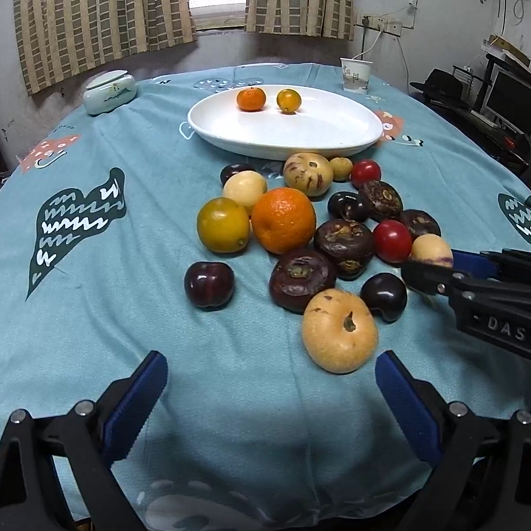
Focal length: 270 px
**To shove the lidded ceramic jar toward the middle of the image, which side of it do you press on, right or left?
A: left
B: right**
A

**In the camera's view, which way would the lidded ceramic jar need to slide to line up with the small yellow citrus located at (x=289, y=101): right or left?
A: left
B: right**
B

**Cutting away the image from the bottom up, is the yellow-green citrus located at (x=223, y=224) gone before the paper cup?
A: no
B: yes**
B

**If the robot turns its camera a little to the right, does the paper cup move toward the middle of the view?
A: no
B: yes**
B

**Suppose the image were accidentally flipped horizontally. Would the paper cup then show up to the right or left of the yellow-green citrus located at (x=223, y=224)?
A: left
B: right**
A

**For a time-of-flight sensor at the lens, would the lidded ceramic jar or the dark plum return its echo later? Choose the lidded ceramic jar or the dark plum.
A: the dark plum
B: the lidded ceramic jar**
B

